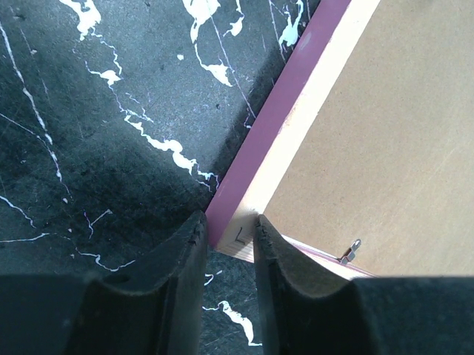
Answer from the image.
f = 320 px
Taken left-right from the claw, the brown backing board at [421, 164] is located 13.8 centimetres right.
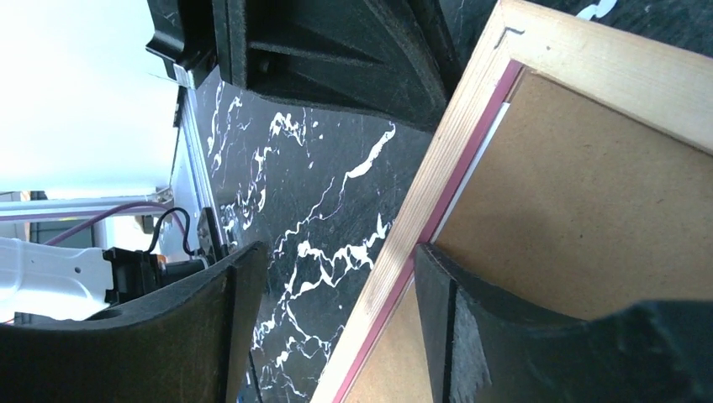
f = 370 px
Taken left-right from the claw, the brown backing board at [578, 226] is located 7.2 centimetres right.
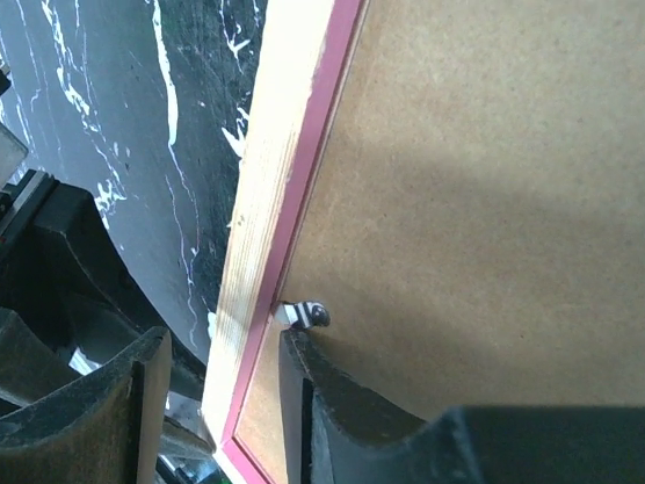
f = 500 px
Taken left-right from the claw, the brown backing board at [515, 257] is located 5.4 centimetres right.
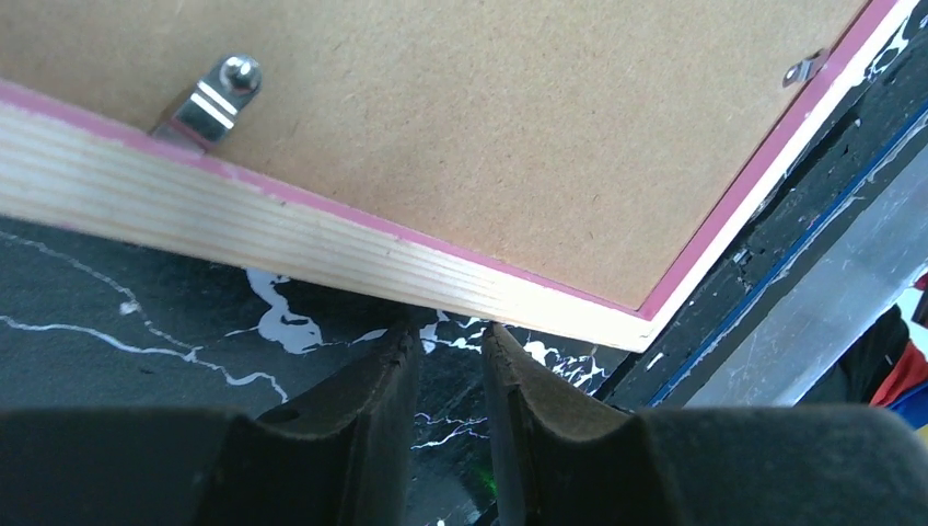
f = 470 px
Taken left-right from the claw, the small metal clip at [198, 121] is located 4.3 centimetres left.
